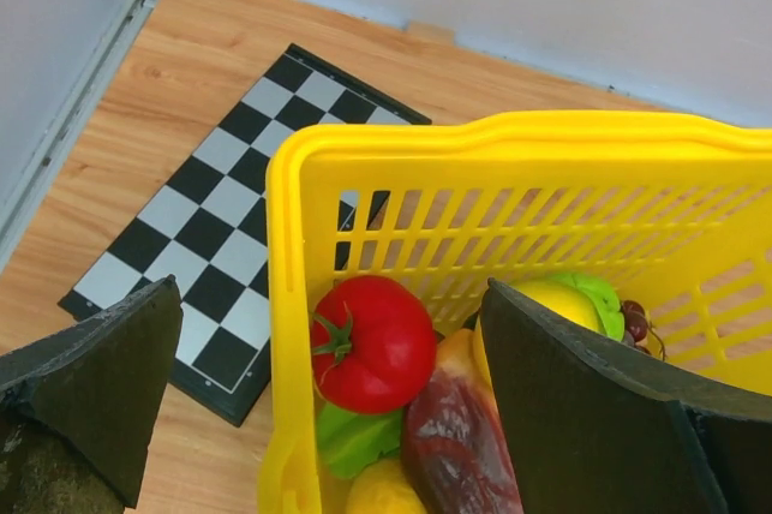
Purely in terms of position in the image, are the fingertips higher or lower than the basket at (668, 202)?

Lower

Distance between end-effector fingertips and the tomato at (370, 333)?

15.6 cm

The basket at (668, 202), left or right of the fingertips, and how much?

18.7 cm right

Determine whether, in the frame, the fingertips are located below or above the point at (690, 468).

Above

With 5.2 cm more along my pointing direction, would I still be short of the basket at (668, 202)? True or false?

True

